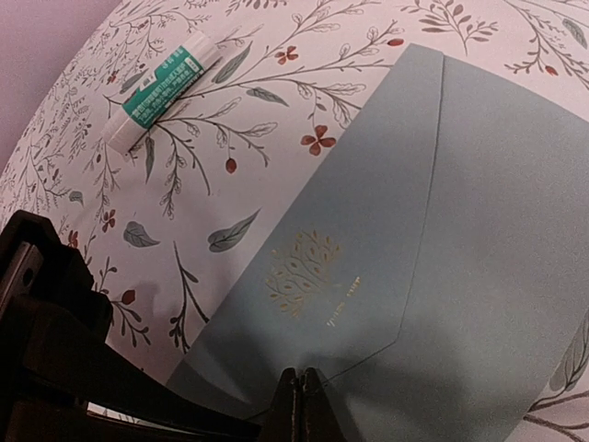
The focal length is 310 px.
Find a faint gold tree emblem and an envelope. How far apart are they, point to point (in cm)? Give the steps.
Faint gold tree emblem: pixel (299, 276), depth: about 11.1 cm
Envelope: pixel (420, 273), depth: about 9.5 cm
Gap in the image plane: about 3.9 cm
Depth gap = 11.1 - 9.5 = 1.6 cm
Straight-line distance = sqrt(gap in the image plane^2 + depth gap^2) = sqrt(3.9^2 + 1.6^2) = 4.2 cm
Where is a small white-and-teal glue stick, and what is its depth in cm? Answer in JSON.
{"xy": [182, 68], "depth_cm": 16.0}
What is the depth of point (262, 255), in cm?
11.9
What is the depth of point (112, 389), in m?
0.06
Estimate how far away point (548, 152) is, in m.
0.09
